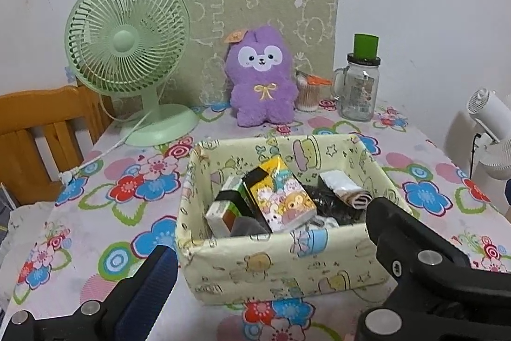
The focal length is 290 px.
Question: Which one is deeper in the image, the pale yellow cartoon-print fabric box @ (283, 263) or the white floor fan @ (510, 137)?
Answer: white floor fan

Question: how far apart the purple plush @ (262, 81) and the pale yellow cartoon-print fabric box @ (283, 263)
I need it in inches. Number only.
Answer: 16.2

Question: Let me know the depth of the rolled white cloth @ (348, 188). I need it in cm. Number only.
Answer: 30.1

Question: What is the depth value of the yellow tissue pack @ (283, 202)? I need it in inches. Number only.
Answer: 11.1

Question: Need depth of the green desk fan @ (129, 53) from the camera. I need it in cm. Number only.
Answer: 36.5

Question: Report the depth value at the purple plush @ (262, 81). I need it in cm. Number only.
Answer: 53.8

